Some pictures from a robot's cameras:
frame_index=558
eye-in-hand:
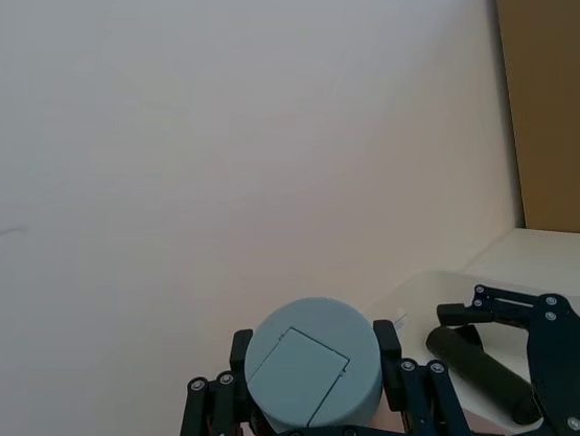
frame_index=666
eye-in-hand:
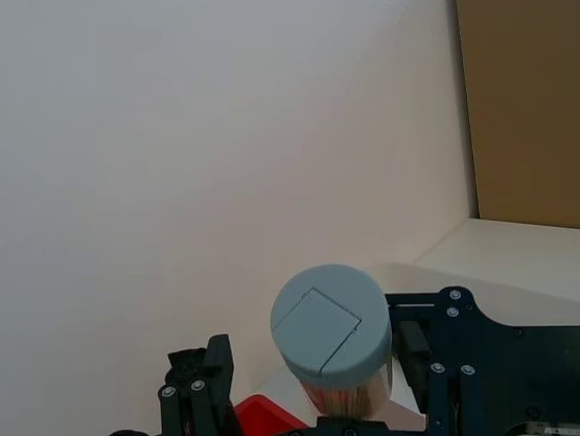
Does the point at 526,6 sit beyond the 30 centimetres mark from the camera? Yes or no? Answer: Yes
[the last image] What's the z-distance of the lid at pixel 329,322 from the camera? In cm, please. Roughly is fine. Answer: The depth is 17 centimetres.
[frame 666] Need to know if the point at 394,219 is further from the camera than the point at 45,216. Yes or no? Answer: Yes
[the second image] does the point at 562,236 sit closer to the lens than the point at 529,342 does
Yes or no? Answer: No
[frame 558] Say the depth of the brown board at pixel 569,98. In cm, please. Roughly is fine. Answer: 70 centimetres, roughly.
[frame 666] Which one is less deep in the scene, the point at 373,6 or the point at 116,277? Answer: That would be the point at 116,277.
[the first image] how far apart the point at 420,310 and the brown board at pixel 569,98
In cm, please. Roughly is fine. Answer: Roughly 47 centimetres in a straight line.
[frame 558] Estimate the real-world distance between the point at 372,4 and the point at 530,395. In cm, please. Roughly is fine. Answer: 54 centimetres or so.
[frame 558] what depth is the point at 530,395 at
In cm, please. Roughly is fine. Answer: I'd estimate 43 centimetres.
